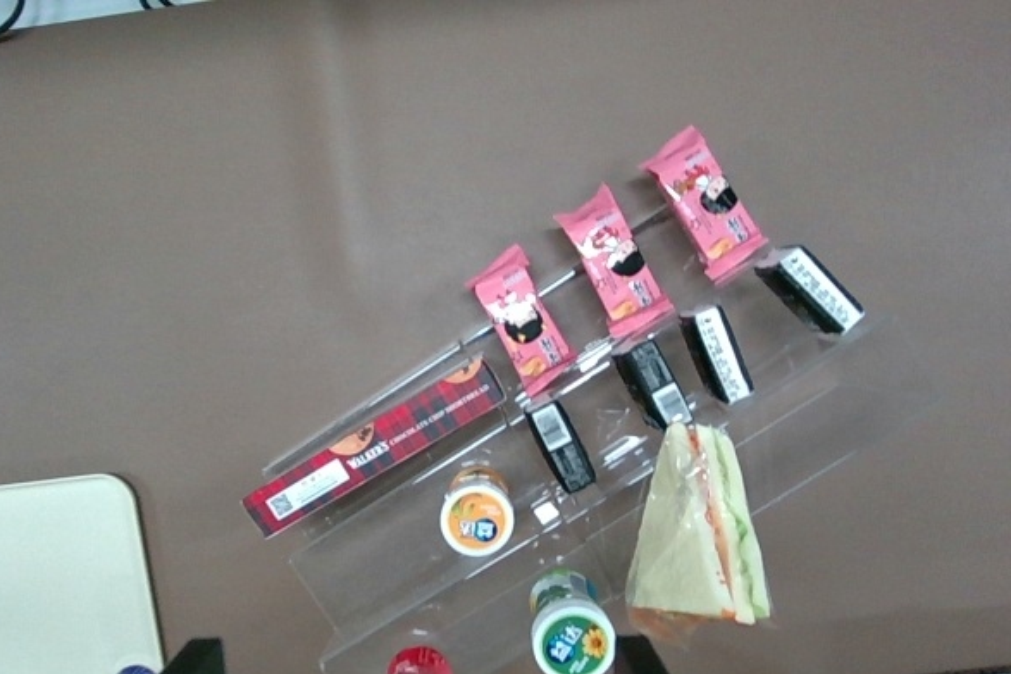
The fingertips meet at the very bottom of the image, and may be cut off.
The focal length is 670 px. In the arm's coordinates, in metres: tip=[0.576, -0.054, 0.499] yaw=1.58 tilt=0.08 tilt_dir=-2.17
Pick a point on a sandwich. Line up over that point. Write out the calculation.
Sandwich: pixel (698, 536)
Where the gripper would land: (495, 429)
Offset right in the image ~ 0.138 m
Offset up in the image ~ -0.051 m
Image right, in the arm's axes = (cos(yaw), sin(yaw)) = (cos(1.58), sin(1.58)) = (-0.009, 1.000)
Image up, in the arm's axes = (-sin(yaw), cos(yaw)) = (-1.000, -0.009)
Move = offset right * image right + offset up * image up = 0.138 * (-0.009, 1.000) + (-0.051) * (-1.000, -0.009) = (0.050, 0.138) m
New position = tip + move = (0.576, -0.054) + (0.050, 0.138) = (0.626, 0.084) m
Length of the move = sqrt(0.050**2 + 0.138**2) = 0.147 m
Already lined up (within 0.02 m)? 0.147 >= 0.02, so no
